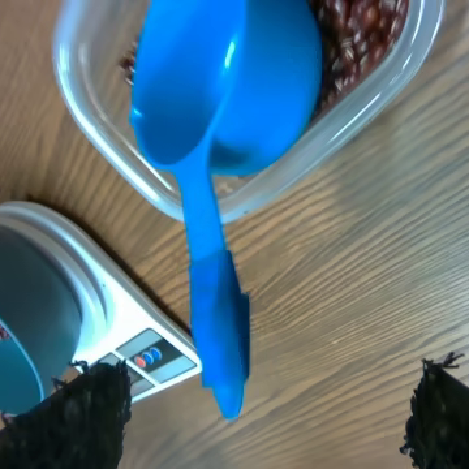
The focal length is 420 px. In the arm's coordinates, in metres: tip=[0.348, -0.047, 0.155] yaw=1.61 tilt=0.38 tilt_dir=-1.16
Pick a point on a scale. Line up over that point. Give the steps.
Scale: pixel (130, 332)
Spot straight below the gripper: (387, 141)
Offset right in the picture ≈ -0.187 m
Offset up in the picture ≈ -0.187 m
Picture right, in the arm's axes = (cos(yaw), sin(yaw)) = (cos(1.61), sin(1.61)) = (-0.039, 0.999)
Picture up, in the arm's axes = (-sin(yaw), cos(yaw)) = (-0.999, -0.039)
Move = offset right × picture right + offset up × picture up = -0.187 × (-0.039, 0.999) + (-0.187) × (-0.999, -0.039) = (0.194, -0.180) m
Goal = tip + move = (0.348, -0.047) + (0.194, -0.180) = (0.542, -0.227) m
Distance to move = √(0.194² + (-0.180)²) = 0.265 m
Lined up to begin with (within 0.02 m)? 0.265 ≥ 0.02, so no
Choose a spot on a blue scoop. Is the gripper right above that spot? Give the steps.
Blue scoop: pixel (211, 63)
Spot straight below the gripper: (387, 141)
Offset right in the picture ≈ -0.079 m
Offset up in the picture ≈ 0.042 m
Picture right, in the arm's axes = (cos(yaw), sin(yaw)) = (cos(1.61), sin(1.61)) = (-0.039, 0.999)
Picture up, in the arm's axes = (-sin(yaw), cos(yaw)) = (-0.999, -0.039)
Move = offset right × picture right + offset up × picture up = -0.079 × (-0.039, 0.999) + 0.042 × (-0.999, -0.039) = (-0.039, -0.081) m
Goal = tip + move = (0.348, -0.047) + (-0.039, -0.081) = (0.309, -0.128) m
Distance to move = √((-0.039)² + (-0.081)²) = 0.090 m
Lined up (within 0.02 m)? 0.090 ≥ 0.02, so no
